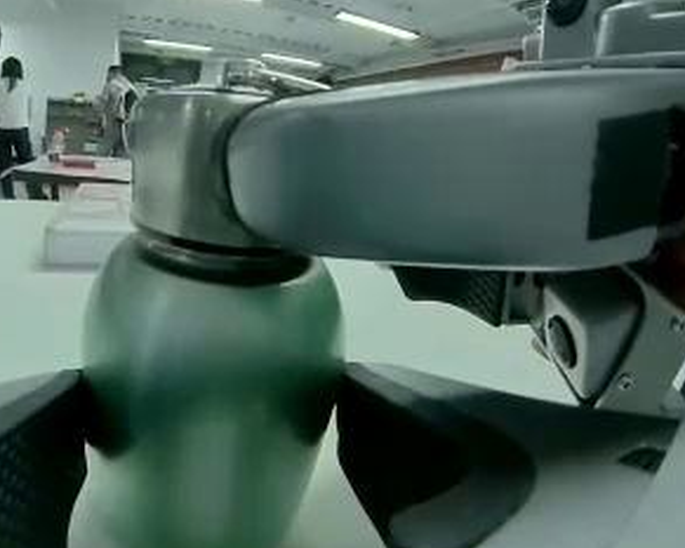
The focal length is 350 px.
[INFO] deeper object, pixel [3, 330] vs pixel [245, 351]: Pixel [3, 330].
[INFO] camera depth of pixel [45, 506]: 7 centimeters.
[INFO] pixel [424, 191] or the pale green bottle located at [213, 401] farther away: The pale green bottle located at [213, 401].
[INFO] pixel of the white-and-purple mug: No white-and-purple mug in this image.
